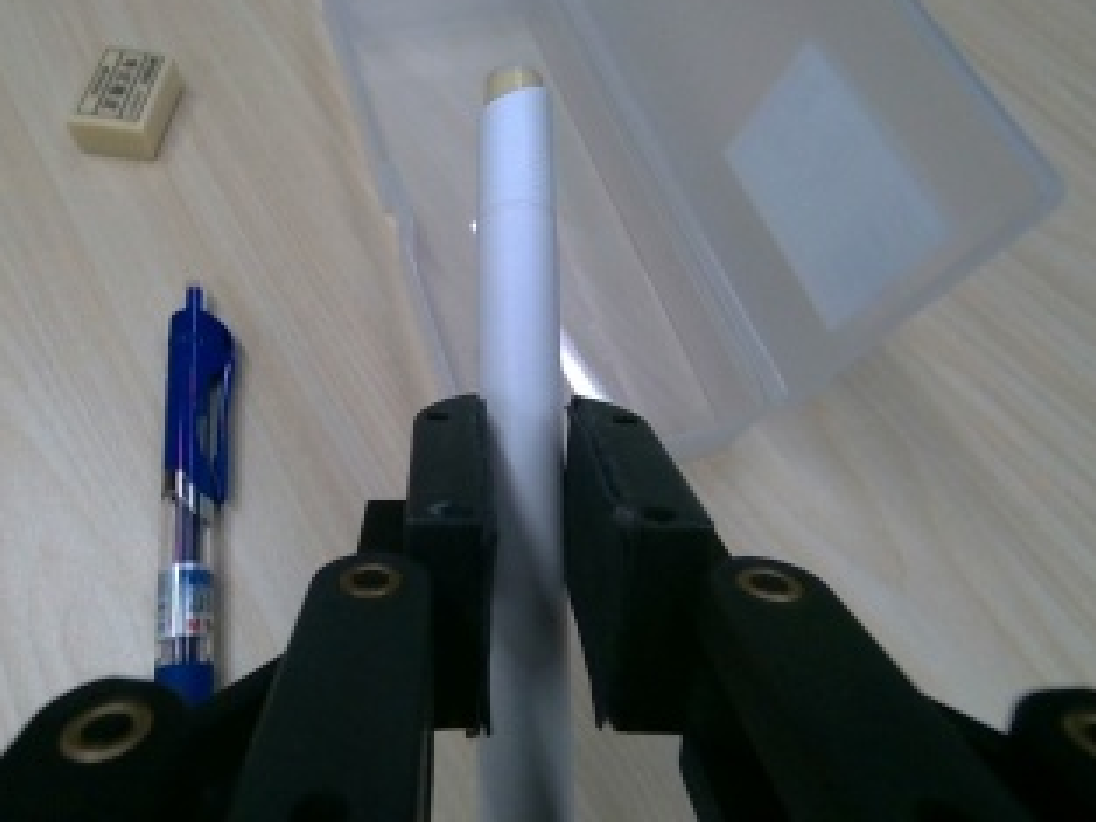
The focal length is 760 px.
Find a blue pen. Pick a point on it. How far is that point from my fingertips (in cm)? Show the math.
Where the fingertips would meet: at (507, 446), depth ≈ 11.2 cm
Blue pen: at (197, 379), depth ≈ 18.1 cm
Forward = object depth - fingertip depth = 18.1 - 11.2 = 6.9 cm
Right of the fingertips ≈ -6.8 cm
Down from the fingertips ≈ -1.2 cm
Distance = √(forward² + right² + down²) = √(6.9² + (-6.8)² + (-1.2)²) = 9.8 cm
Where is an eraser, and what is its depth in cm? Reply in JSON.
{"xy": [124, 106], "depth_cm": 21.6}
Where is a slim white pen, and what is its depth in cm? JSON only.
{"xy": [516, 655], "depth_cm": 8.6}
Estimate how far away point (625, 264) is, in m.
0.218
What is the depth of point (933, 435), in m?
0.199
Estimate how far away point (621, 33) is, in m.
0.221
